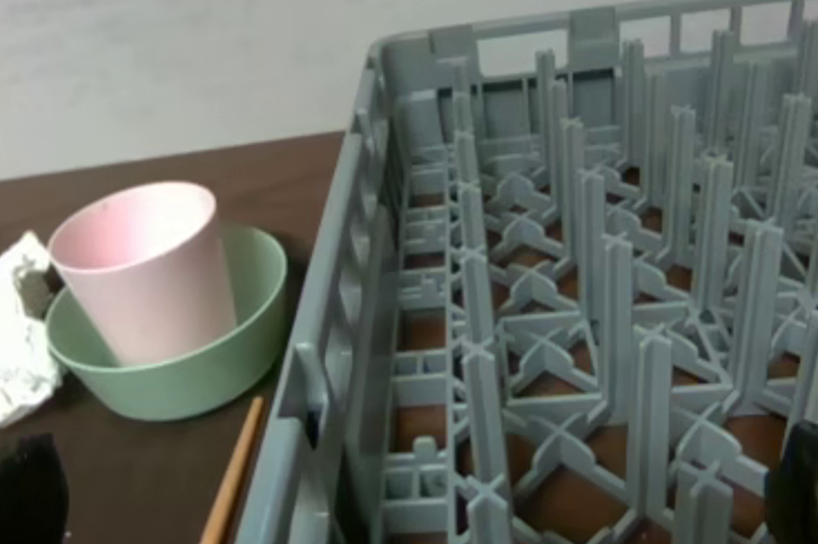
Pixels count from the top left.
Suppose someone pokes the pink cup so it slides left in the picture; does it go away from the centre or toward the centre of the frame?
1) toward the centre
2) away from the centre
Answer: 2
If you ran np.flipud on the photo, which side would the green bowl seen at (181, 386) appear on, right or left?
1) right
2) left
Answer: 2
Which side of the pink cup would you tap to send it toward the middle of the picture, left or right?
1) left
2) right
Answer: 1
